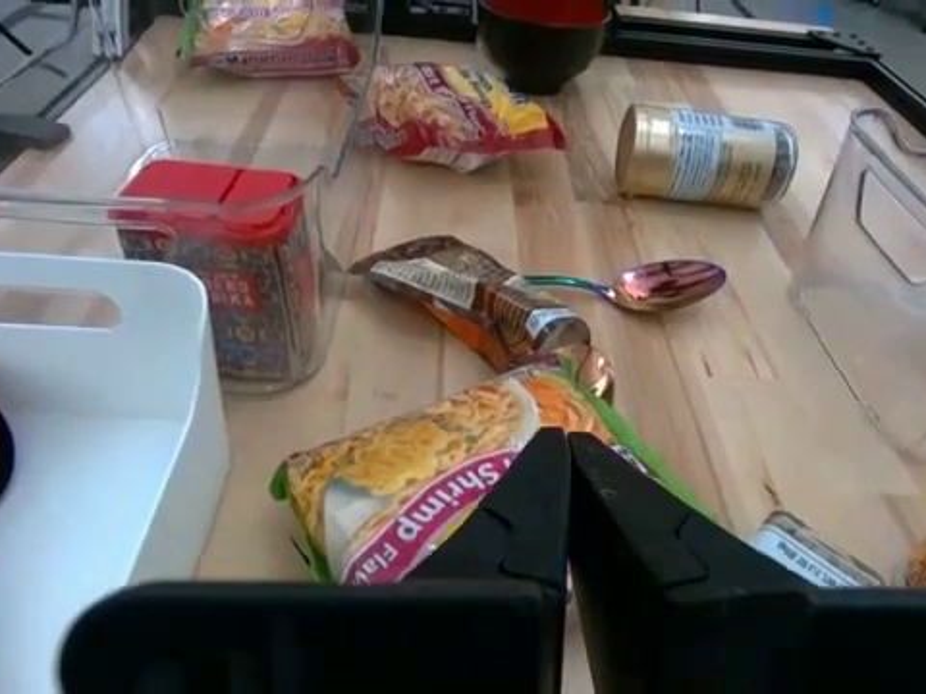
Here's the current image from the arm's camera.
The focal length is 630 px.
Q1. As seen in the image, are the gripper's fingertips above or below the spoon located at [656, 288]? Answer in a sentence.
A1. The gripper's fingertips appear below the spoon located at [656, 288] in the image.

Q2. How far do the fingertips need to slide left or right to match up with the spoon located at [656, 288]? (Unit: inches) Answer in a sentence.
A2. The horizontal offset in the image from the tool tip to the spoon located at [656, 288] is 2.8 inches right.

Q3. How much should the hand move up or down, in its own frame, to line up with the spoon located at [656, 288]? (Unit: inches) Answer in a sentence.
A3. The TCP, moving up or down in the gripper frame to center on the spoon located at [656, 288], needs to go 1.3 inches down.

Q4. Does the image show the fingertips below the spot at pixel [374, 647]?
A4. No.

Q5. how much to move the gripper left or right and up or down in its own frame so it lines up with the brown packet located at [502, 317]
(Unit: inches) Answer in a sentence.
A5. The alignment correction needed for the brown packet located at [502, 317] in the end effector's frame is 0.6 inches left and 1.4 inches down.

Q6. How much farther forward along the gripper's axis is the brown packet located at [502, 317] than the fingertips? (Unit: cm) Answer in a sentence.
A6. Projected onto the approach axis, the distance from the fingertips to the brown packet located at [502, 317] comes to 19.0 centimeters.

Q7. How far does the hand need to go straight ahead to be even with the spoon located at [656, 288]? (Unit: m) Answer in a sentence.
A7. Only counting the approach direction, the spoon located at [656, 288] is forward of the fingertip plane by 0.240 meters.

